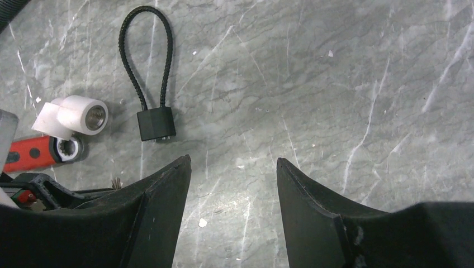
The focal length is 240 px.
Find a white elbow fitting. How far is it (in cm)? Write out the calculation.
Position in the image: (73, 114)
Opposite edges: (66, 139), (76, 95)
Span in pixels = √((76 - 66)² + (139 - 95)²) = 45 px
True span ≈ 4.9 cm
Depth = focal length · true span / span in pixels = 240 · 4.9 / 45 = 26.1 cm
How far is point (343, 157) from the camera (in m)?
0.235
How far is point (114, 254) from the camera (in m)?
0.063
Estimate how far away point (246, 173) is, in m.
0.252
